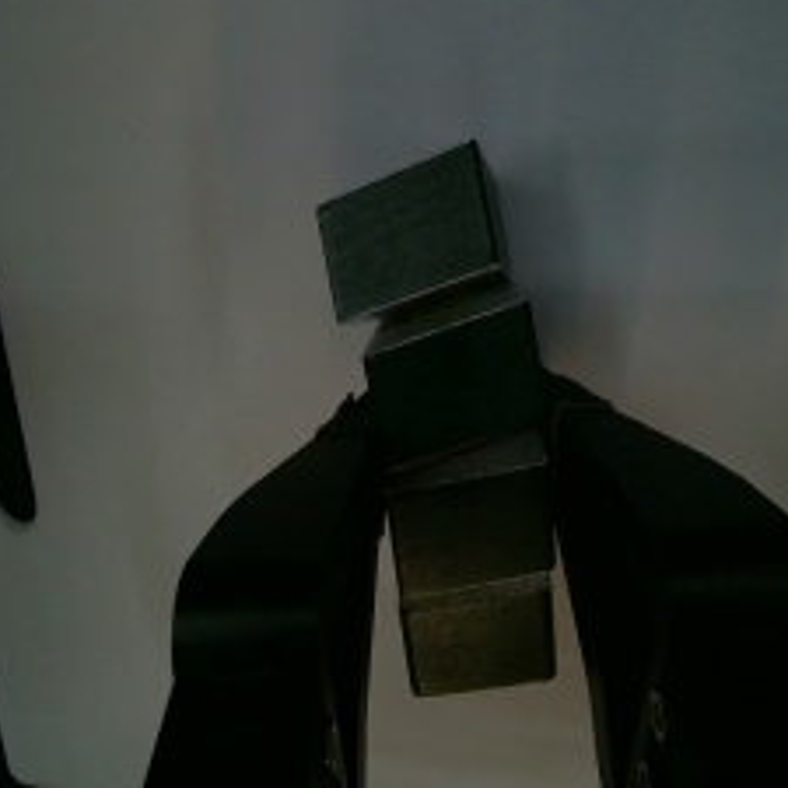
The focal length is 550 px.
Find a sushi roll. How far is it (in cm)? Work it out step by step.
Pixel: (422, 243)
Endpoints: (328, 266), (492, 203)
Size in the image = sqrt((492 - 328)^2 + (266 - 203)^2) = 176 px
Real size ≈ 3.5 cm
Depth = focal length * real size / size in the image = 550 * 3.5 / 176 = 10.9 cm
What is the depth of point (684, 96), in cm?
13.5
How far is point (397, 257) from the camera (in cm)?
11.2
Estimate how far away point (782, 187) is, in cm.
13.4
